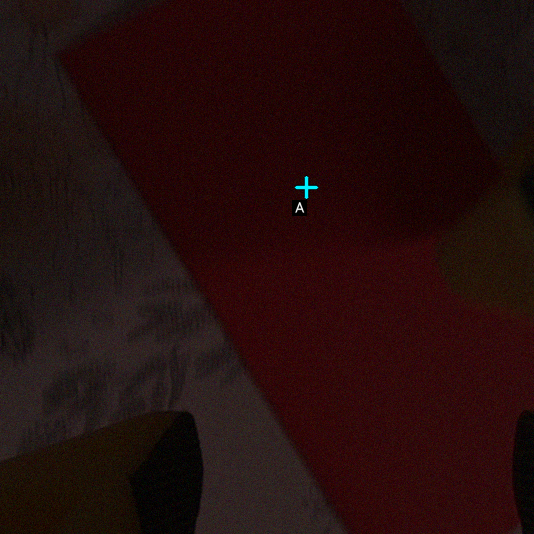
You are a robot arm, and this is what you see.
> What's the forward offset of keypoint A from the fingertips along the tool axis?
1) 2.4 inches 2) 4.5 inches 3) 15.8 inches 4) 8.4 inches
2)
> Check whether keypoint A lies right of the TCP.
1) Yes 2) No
2)
